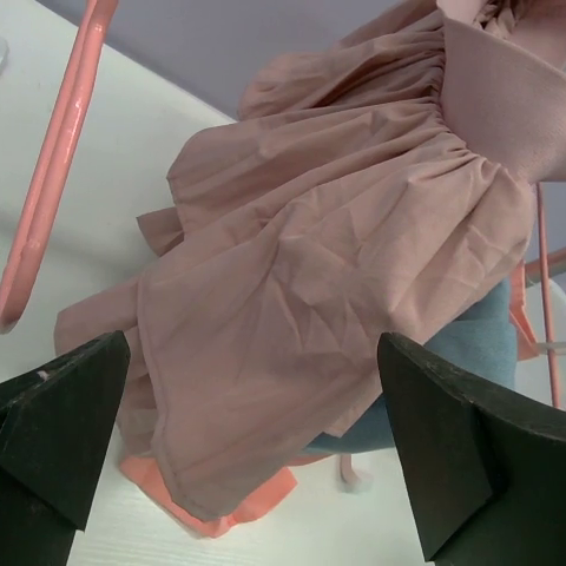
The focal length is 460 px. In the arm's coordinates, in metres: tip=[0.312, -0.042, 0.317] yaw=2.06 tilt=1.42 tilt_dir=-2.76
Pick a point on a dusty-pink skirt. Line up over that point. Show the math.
Dusty-pink skirt: at (361, 260)
Spot straight below the gripper: (45, 458)
Gap right in the picture ~ 0.047 m
Gap up in the picture ~ 0.043 m
Picture right, in the arm's axes = (cos(yaw), sin(yaw)) = (cos(2.06), sin(2.06)) = (-0.470, 0.883)
Picture up, in the arm's axes = (-sin(yaw), cos(yaw)) = (-0.883, -0.470)
Move = gap right * picture right + gap up * picture up = 0.047 * (-0.470, 0.883) + 0.043 * (-0.883, -0.470) = (-0.060, 0.021) m
New position = tip + move = (0.312, -0.042) + (-0.060, 0.021) = (0.252, -0.021) m
Length of the move = sqrt((-0.060)**2 + 0.021**2) = 0.064 m
Lined up before the move (within 0.02 m)? 0.064 >= 0.02, so no
